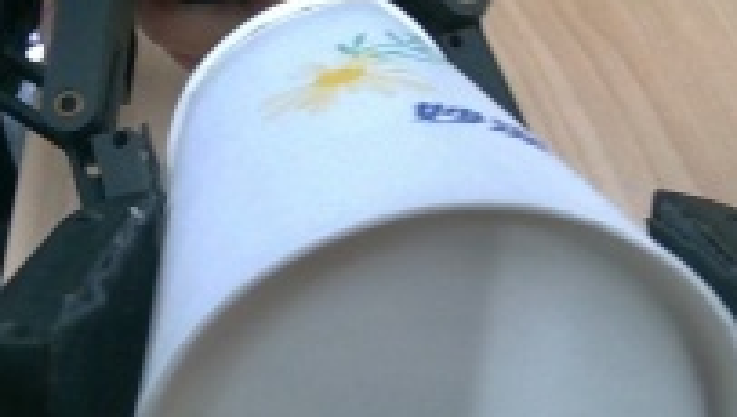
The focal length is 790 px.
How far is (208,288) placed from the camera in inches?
2.61

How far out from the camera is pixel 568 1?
12.36 inches

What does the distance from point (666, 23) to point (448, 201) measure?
0.267 meters

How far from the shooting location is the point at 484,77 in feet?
0.478

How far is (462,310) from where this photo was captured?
0.226ft

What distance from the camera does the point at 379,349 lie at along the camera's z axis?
0.226 feet

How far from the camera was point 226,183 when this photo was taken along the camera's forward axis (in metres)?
0.080

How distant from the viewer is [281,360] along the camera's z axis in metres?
0.068

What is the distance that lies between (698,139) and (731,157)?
12mm

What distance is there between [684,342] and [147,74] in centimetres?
28.2

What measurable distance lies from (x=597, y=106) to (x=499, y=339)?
224mm

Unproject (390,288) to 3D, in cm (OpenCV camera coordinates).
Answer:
(0.2, 0.7, 6.8)

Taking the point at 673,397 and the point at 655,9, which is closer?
the point at 673,397

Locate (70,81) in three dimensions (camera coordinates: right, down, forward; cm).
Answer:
(-5.2, -2.2, 13.5)

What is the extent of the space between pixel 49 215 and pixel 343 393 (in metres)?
0.238

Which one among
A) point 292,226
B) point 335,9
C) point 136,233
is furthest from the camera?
point 335,9

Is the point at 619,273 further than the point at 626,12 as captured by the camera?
No

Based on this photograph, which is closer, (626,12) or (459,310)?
(459,310)

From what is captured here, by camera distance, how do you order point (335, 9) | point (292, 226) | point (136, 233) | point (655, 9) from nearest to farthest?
point (292, 226) → point (136, 233) → point (335, 9) → point (655, 9)

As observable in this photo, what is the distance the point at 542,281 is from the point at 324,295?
19 millimetres

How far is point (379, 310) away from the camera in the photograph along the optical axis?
68mm

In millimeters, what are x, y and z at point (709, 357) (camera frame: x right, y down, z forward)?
(30, 13, 72)

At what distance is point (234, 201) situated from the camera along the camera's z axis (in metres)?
0.076
